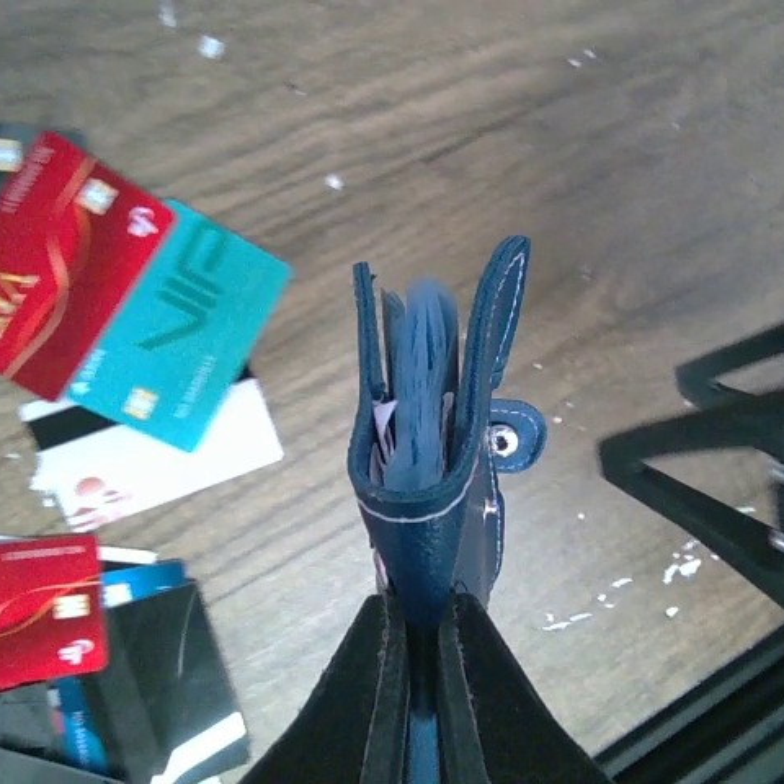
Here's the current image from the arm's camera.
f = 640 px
**In an upside-down mirrored copy of this picture, flipped only top to bottom, which half holds the black card near (164, 709): left or right?**
Left.

**Would the black card near (164, 709) mostly fit inside a crop of the image's left half?**
Yes.

